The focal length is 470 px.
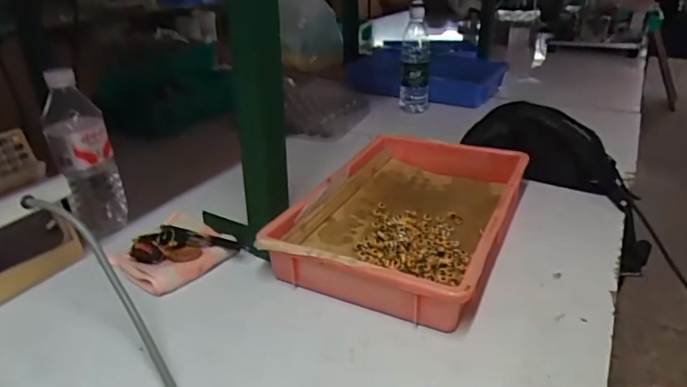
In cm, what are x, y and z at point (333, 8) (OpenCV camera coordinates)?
(-3.3, -59.0, 151.4)

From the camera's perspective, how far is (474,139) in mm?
772

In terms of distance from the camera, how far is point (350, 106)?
3.494 feet

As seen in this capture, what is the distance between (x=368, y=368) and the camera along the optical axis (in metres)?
0.45

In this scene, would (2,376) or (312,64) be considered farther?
(312,64)

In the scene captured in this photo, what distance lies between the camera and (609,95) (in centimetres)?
150.1

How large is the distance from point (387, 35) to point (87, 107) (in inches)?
89.07

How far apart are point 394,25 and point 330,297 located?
7.706 ft

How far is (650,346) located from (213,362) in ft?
4.84

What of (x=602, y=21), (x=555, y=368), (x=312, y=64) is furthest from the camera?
(x=602, y=21)

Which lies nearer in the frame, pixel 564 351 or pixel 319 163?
pixel 564 351

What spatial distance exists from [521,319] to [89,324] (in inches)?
18.16

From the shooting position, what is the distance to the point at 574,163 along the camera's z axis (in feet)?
2.44

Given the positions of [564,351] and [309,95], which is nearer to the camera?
[564,351]

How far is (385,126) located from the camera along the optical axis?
3.669ft

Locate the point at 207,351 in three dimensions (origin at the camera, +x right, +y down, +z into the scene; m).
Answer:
(-0.131, 0.153, 0.458)

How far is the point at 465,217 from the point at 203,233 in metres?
0.36

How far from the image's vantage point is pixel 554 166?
0.75 meters

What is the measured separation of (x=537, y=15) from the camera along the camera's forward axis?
1.94m

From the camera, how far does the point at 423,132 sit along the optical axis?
115.3 centimetres

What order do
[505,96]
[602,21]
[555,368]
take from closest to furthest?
[555,368], [505,96], [602,21]

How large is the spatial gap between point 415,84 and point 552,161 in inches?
16.79

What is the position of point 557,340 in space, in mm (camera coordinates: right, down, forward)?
(213, 146, 473)
